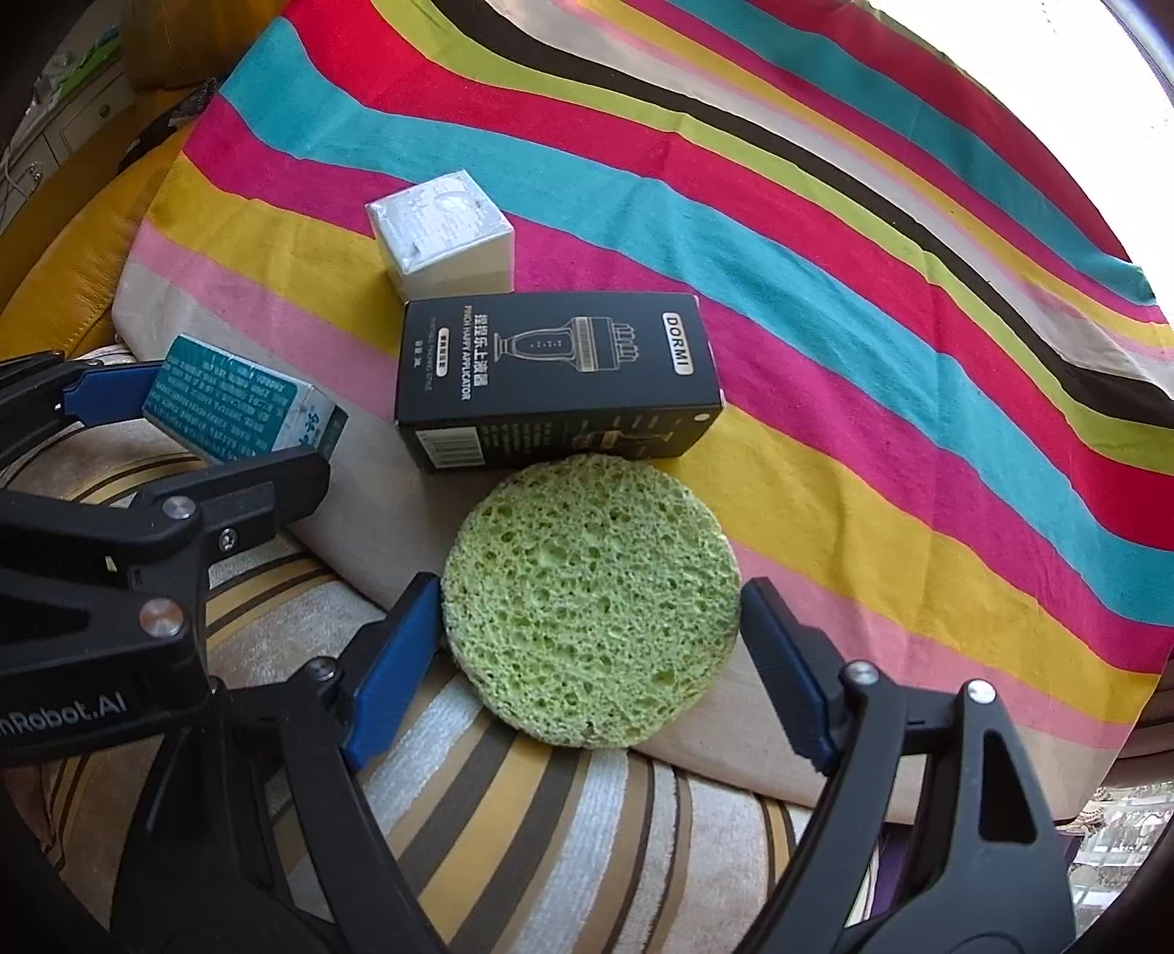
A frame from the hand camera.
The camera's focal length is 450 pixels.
(1) To grasp the black box at pixel (515, 379), what opening width is needed?
[A] 0.04 metres
[B] 0.09 metres
Solution: [A] 0.04 metres
(2) what depth is the round green sponge at pixel (593, 581) at
[A] 0.11 metres
[B] 0.04 metres
[C] 0.02 metres
[D] 0.06 metres
Solution: [A] 0.11 metres
(3) Camera distance of the black box at pixel (515, 379)?
[A] 0.25 metres
[B] 0.07 metres
[C] 0.11 metres
[D] 0.16 metres
Solution: [C] 0.11 metres
